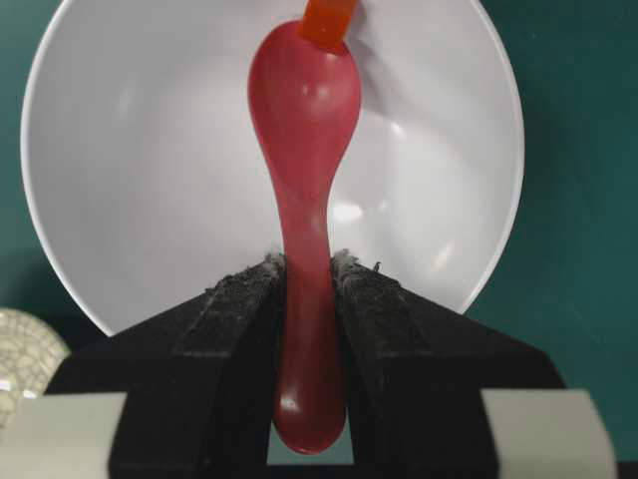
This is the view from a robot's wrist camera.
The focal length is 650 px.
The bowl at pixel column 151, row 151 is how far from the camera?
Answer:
The depth of the bowl at pixel column 151, row 151 is 237 millimetres.
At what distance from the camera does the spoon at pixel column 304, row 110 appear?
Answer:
In this image, the depth of the spoon at pixel column 304, row 110 is roughly 176 millimetres.
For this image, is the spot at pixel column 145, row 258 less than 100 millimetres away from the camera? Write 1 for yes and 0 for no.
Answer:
0
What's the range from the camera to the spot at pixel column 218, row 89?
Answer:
The spot at pixel column 218, row 89 sits 243 millimetres from the camera.
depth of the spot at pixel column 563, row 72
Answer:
The z-distance from the camera to the spot at pixel column 563, row 72 is 257 millimetres.
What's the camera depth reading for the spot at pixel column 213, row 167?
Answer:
Seen from the camera, the spot at pixel column 213, row 167 lies at a depth of 248 millimetres.
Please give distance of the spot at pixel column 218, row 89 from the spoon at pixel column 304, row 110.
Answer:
A straight line from the spot at pixel column 218, row 89 to the spoon at pixel column 304, row 110 would be 78 millimetres long.
